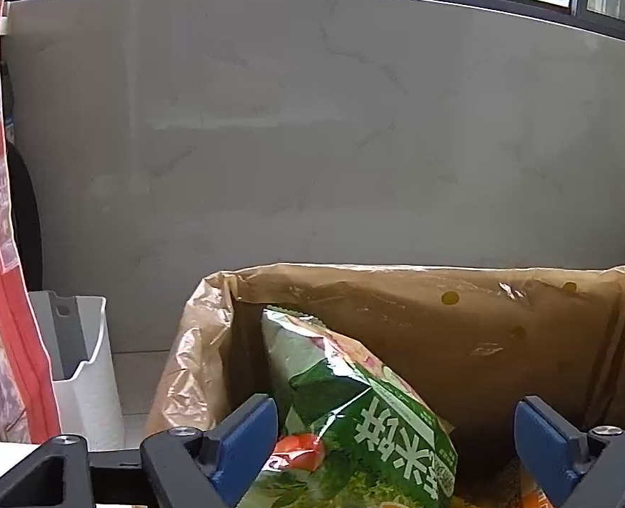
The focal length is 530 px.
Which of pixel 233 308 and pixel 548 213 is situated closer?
pixel 233 308

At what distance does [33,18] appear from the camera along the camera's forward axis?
43.26 inches

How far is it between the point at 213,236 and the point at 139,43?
21.13 inches

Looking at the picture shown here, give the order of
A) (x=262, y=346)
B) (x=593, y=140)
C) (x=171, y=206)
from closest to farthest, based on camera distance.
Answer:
(x=262, y=346) < (x=171, y=206) < (x=593, y=140)

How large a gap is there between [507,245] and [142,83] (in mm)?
1150

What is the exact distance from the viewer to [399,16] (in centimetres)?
126.3

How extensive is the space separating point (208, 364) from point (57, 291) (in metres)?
1.315

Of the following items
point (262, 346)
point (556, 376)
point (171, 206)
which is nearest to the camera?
point (262, 346)

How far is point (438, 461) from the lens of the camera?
0.749ft

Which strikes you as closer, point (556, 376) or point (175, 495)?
point (175, 495)

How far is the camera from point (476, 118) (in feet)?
4.607

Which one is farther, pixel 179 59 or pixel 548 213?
pixel 548 213

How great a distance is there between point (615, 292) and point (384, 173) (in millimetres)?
1129

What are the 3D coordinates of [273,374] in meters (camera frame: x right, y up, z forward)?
(-0.020, -0.060, 0.264)

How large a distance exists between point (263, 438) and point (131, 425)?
1.244m

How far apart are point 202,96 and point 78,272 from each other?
57.2 cm

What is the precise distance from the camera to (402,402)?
0.748 ft

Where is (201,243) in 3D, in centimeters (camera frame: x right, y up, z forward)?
(-29.6, 3.0, 140.3)

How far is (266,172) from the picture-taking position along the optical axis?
136.4cm

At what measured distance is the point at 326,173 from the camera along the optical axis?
1393 millimetres

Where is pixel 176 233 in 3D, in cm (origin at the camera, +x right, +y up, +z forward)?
(-36.0, 5.6, 138.0)

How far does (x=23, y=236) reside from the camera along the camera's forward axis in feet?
3.684

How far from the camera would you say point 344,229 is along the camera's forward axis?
146.5 cm
